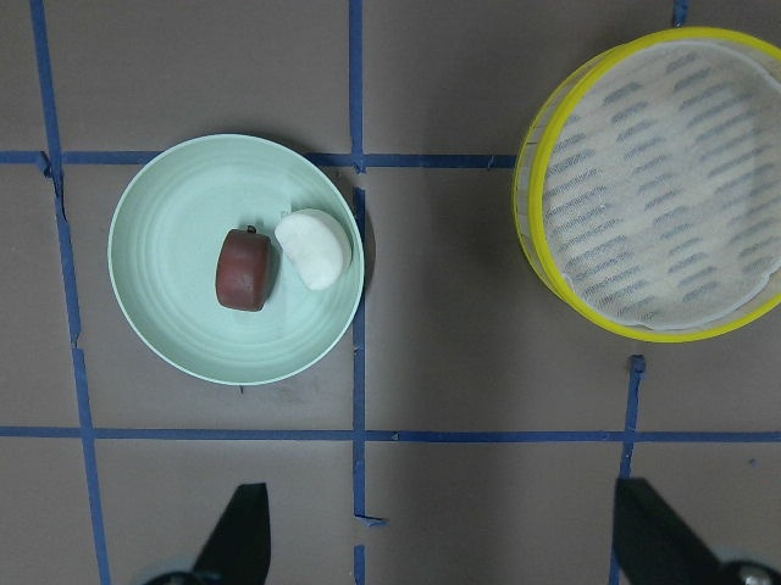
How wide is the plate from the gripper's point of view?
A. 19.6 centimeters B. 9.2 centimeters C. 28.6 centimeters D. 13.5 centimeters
A
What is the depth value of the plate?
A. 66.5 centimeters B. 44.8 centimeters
B
